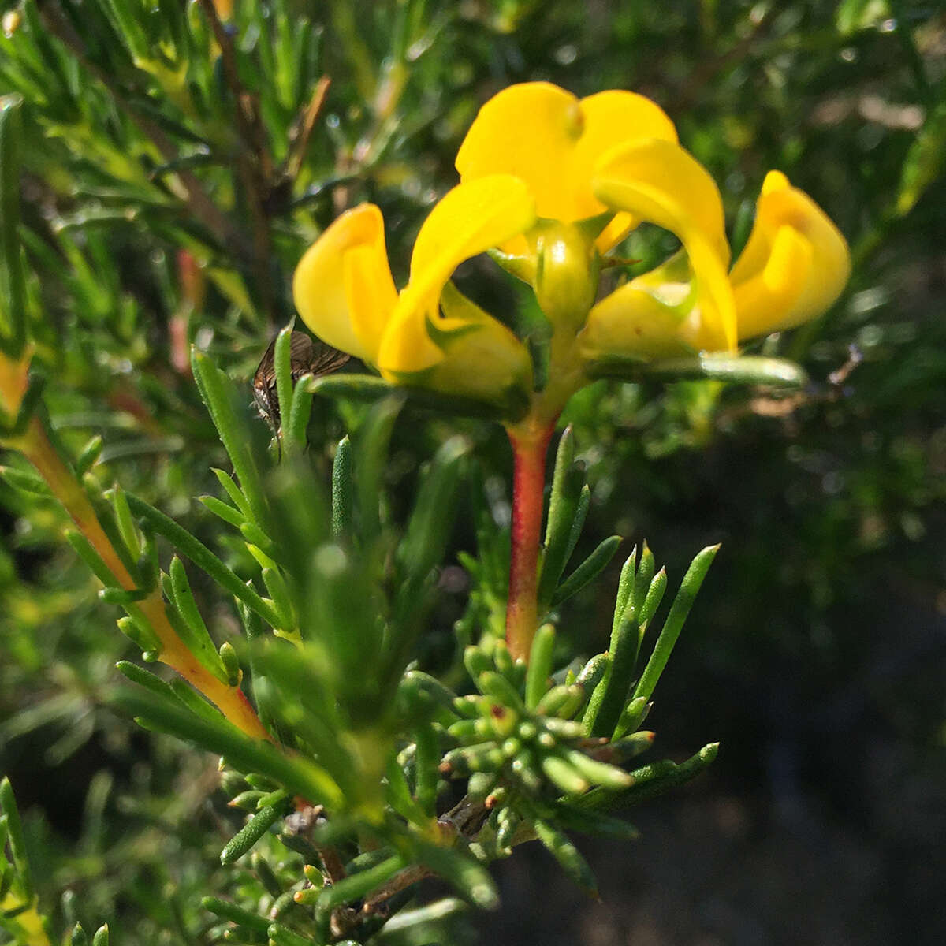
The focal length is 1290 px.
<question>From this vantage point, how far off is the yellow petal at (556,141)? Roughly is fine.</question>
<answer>Roughly 7 cm</answer>
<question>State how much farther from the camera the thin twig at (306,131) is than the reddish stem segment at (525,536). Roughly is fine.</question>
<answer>Roughly 3 cm</answer>
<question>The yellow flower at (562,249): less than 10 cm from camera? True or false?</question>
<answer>True</answer>
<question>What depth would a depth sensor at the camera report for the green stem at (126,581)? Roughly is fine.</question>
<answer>Roughly 7 cm</answer>
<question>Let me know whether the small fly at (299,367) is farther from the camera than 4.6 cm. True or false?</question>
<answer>True</answer>
